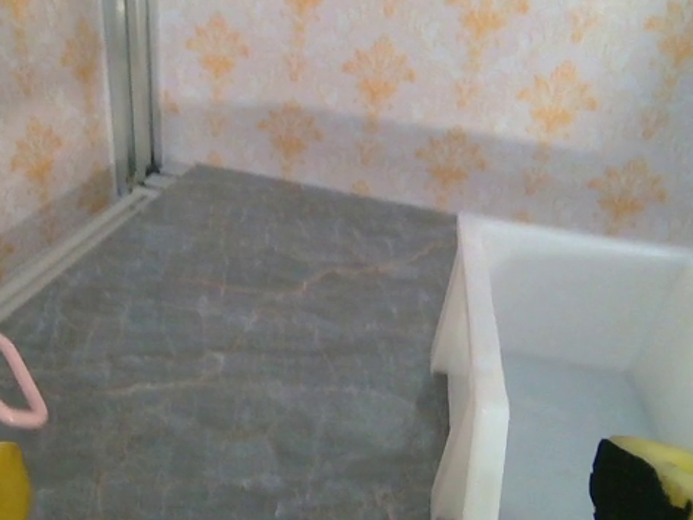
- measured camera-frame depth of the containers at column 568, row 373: 323mm
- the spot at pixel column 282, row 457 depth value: 252mm
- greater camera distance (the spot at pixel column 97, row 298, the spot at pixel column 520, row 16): the spot at pixel column 520, row 16
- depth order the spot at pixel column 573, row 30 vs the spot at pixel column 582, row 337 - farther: the spot at pixel column 573, row 30
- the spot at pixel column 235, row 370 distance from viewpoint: 294mm
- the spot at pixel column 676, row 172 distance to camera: 469mm
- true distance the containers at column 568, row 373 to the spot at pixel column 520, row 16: 269mm
